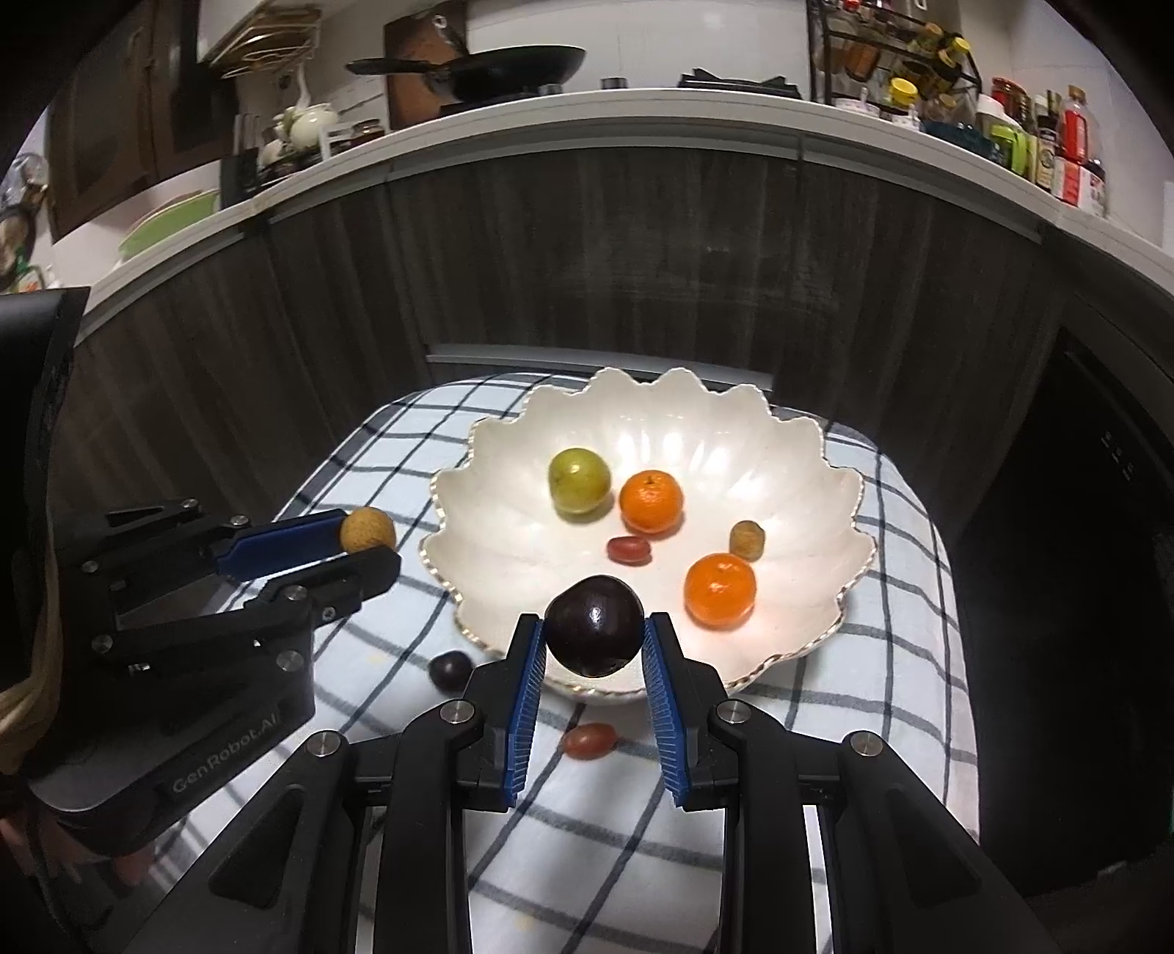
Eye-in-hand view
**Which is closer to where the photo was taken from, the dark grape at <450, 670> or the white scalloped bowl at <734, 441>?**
the dark grape

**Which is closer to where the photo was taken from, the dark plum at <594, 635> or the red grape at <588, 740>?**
the dark plum

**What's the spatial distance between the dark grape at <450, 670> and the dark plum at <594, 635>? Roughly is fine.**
7 inches

